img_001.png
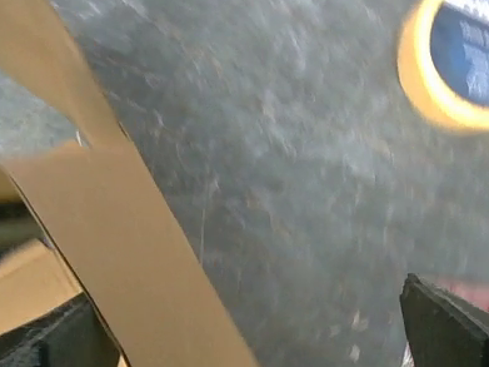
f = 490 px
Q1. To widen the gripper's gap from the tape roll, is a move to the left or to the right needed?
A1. Left

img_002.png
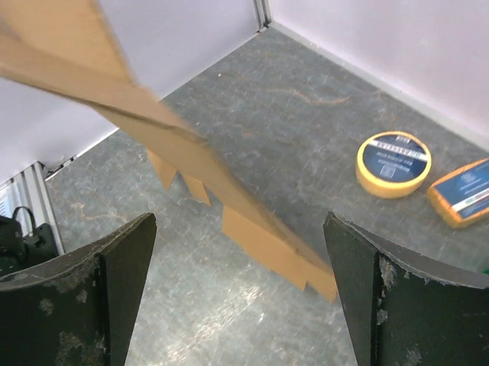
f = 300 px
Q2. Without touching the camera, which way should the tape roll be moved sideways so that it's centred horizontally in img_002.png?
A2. Left

